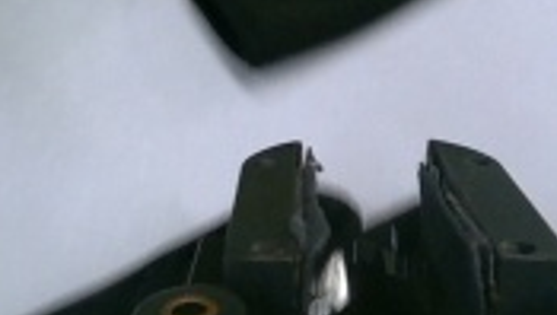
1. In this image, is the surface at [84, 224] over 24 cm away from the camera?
no
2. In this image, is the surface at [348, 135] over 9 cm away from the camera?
yes
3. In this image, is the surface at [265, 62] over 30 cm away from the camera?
no
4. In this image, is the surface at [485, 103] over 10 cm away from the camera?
yes
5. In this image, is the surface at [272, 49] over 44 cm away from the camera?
no
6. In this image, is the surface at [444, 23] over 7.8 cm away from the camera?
yes
